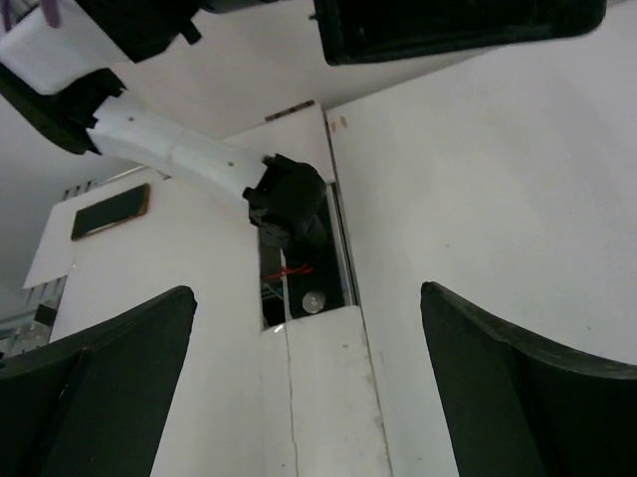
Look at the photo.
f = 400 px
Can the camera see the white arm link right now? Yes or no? Yes
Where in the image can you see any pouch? I can't see the pouch here.
